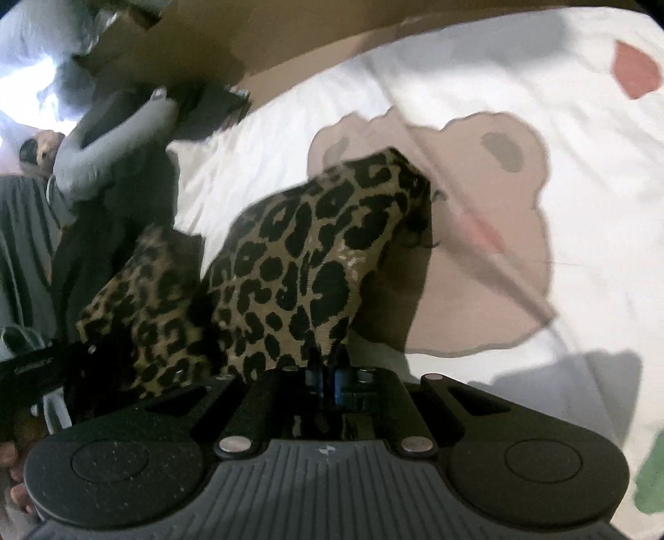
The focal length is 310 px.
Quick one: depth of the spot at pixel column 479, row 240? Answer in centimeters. About 17.0 centimeters
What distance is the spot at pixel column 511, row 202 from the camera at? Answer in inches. About 6.4 inches
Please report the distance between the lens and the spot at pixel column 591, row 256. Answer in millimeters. About 130 millimeters
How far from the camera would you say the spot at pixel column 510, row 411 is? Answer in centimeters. About 6.5 centimeters
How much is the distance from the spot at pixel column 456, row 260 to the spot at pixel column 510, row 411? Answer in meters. About 0.124 meters
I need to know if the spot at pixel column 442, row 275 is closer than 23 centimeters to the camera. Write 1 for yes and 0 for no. 1
